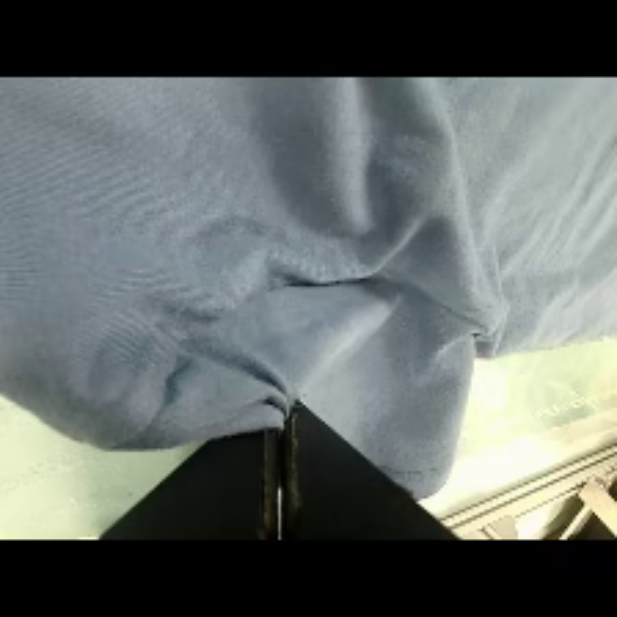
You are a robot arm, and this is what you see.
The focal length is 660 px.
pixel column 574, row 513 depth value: 579 mm
